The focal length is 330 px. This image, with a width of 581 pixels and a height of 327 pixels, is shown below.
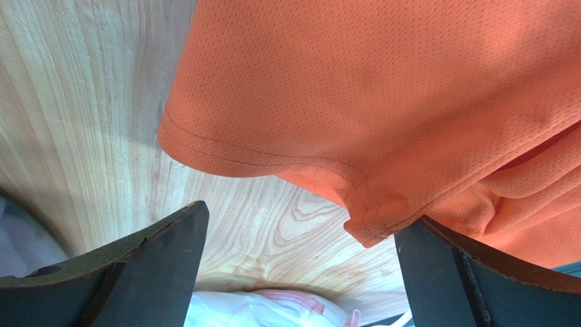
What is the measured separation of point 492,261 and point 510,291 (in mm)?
17

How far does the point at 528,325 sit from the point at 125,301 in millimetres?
87

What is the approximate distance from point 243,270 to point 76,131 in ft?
0.56

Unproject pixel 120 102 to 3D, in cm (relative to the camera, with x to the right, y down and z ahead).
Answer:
(-6.8, -2.5, 13.5)

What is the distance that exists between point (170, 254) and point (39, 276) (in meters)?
0.04

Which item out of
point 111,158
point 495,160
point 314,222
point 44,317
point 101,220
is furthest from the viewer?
point 101,220

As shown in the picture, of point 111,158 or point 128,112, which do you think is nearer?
point 128,112

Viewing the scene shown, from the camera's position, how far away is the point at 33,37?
11.5 cm

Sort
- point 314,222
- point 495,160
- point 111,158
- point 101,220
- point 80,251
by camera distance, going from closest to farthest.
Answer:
point 495,160 → point 111,158 → point 314,222 → point 101,220 → point 80,251

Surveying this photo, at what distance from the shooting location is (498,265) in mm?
77

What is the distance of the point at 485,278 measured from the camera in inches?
2.85

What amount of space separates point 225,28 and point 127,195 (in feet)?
0.46

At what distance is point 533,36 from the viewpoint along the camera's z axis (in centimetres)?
9.0

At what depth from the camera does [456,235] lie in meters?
0.10

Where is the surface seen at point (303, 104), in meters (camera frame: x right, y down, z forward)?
(0.004, -0.020, 0.111)

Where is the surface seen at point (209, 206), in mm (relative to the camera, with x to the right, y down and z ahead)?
(-47, 25, 195)

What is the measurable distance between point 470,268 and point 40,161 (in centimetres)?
20.3

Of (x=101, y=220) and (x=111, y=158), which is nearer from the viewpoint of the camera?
(x=111, y=158)

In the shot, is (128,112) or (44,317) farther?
(128,112)

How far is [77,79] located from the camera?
0.13 meters

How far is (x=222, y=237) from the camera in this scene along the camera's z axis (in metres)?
0.23

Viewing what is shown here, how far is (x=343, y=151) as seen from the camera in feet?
0.41

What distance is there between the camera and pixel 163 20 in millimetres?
104
